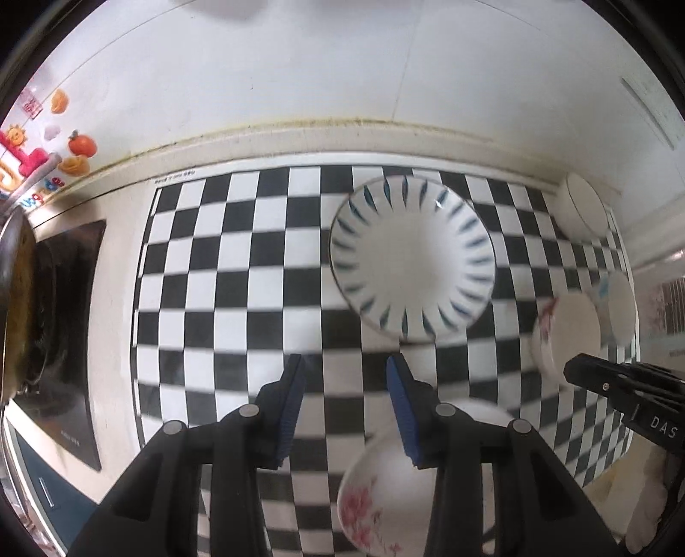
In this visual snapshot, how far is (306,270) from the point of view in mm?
255

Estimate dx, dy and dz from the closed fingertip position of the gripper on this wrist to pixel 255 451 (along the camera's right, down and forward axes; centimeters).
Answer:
(-2.3, 0.9, -7.2)

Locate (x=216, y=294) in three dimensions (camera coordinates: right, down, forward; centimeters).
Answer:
(-12.8, 0.5, 24.4)

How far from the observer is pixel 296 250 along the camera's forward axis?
259mm

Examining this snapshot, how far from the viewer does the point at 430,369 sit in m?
0.239

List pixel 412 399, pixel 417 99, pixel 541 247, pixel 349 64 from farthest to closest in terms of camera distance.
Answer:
1. pixel 541 247
2. pixel 417 99
3. pixel 349 64
4. pixel 412 399

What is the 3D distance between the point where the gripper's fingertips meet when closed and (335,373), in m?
0.113

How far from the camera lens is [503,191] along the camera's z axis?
11.53 inches

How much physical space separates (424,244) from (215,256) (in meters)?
0.222

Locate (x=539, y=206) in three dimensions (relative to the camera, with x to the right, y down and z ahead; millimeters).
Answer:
(289, -123, 294)

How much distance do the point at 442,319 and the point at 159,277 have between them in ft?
1.014

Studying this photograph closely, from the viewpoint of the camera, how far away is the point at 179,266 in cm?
24.8

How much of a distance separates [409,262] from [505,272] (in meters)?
0.122

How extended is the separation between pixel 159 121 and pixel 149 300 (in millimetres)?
217

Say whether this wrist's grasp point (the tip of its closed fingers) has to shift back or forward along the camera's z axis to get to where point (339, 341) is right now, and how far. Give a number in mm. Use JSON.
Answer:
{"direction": "forward", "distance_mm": 111}

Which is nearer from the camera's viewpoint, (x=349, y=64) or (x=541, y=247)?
(x=349, y=64)

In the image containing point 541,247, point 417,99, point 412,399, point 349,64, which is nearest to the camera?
point 412,399

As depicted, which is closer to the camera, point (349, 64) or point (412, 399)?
point (412, 399)

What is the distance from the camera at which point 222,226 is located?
0.857 ft

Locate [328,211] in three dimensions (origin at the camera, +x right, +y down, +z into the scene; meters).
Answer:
(-0.016, -0.083, 0.270)

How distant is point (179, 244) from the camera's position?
9.99 inches

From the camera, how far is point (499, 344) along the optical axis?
24.7cm

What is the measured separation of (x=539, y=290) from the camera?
264 mm

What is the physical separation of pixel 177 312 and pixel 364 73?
0.310 meters

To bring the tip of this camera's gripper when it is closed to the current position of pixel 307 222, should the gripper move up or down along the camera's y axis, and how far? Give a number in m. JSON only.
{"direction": "up", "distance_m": 0.105}

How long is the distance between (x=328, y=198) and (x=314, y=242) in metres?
0.055

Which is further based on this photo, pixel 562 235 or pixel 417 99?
pixel 562 235
